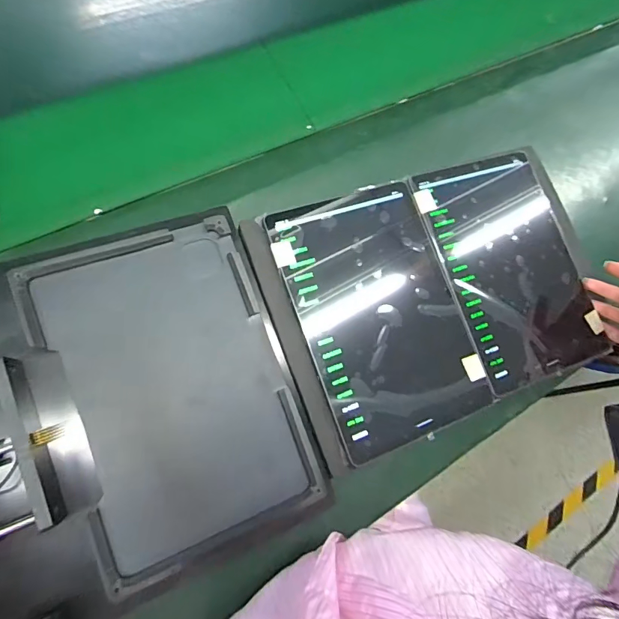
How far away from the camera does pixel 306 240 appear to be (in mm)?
417

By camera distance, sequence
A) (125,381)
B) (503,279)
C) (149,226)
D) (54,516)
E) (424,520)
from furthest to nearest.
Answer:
1. (424,520)
2. (503,279)
3. (149,226)
4. (125,381)
5. (54,516)

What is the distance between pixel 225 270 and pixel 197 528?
22.7 centimetres

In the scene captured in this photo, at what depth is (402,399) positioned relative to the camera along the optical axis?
410mm

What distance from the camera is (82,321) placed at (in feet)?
1.193

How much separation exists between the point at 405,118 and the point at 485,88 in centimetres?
12.0

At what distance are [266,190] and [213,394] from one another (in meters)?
0.214

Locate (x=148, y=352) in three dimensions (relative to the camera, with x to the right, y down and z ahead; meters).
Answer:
(-0.143, 0.038, 0.374)

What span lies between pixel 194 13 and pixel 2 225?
1.106ft

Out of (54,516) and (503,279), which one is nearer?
(54,516)

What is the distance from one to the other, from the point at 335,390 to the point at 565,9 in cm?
72.1

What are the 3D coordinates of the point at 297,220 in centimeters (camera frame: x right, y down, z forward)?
(-1.1, -8.8, 41.9)

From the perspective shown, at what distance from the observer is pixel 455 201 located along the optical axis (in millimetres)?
466

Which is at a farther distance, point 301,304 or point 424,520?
point 424,520

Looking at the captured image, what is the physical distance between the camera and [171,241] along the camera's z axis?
394 millimetres

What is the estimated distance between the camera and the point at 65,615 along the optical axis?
0.308 m

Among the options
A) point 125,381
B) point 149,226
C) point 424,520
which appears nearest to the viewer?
point 125,381

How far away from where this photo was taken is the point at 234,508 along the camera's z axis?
36.9cm

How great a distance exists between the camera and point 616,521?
0.466m

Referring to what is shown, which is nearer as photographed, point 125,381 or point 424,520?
point 125,381

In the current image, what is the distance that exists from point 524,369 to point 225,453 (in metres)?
0.317

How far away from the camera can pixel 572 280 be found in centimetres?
48.5

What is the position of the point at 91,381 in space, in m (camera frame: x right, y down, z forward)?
(-0.185, 0.061, 0.359)
